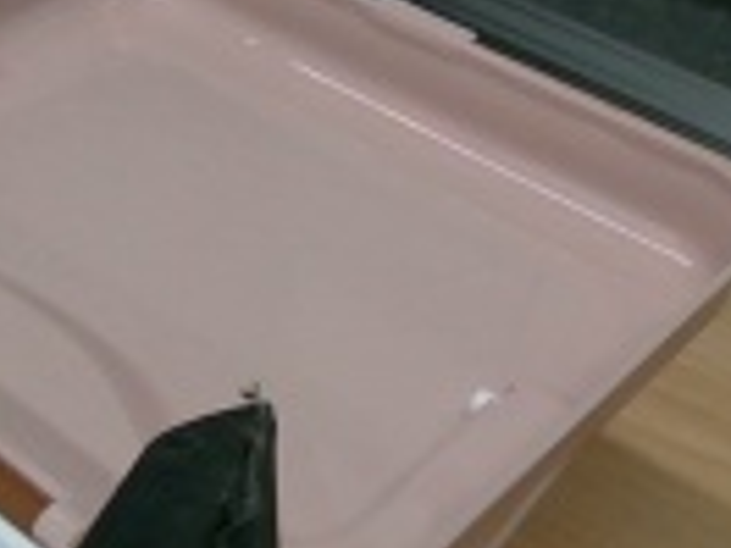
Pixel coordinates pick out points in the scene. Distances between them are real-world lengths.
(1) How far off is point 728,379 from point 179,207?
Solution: Roughly 6.6 in in a straight line.
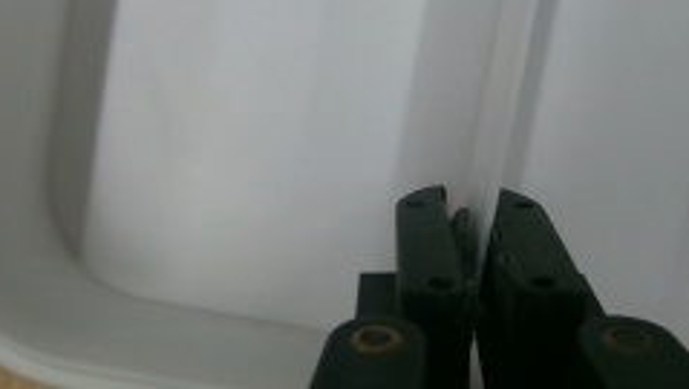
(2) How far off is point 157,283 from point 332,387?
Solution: Roughly 5.4 in in a straight line.
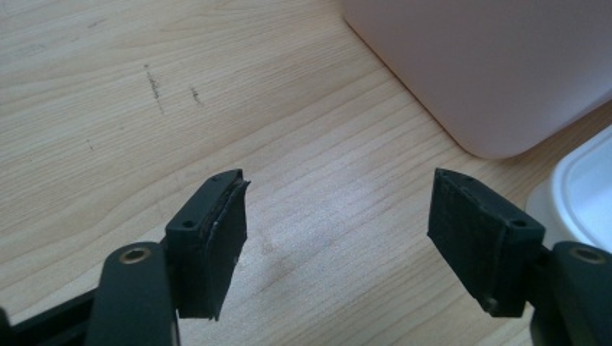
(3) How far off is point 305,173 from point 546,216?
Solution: Roughly 4.3 in in a straight line.
